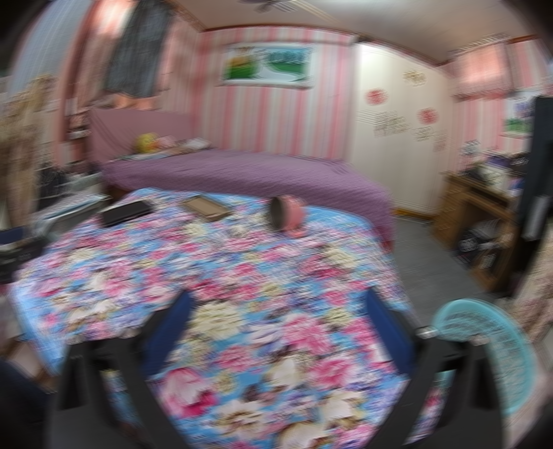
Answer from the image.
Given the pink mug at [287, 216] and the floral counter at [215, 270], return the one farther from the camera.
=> Given the pink mug at [287, 216] and the floral counter at [215, 270], the farther one from the lens is the pink mug.
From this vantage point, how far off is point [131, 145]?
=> The camera sees point [131, 145] at a depth of 160.0 centimetres.
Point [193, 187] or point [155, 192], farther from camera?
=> Checking point [193, 187] against point [155, 192], the farther from the camera turns out to be point [193, 187].
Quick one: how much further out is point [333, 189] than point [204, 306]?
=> The range offset of point [333, 189] beyond point [204, 306] is 84.1 centimetres.
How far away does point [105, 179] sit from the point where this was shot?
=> From the viewpoint of this photo, point [105, 179] is 116.6 centimetres away.
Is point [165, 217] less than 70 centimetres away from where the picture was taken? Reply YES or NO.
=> YES
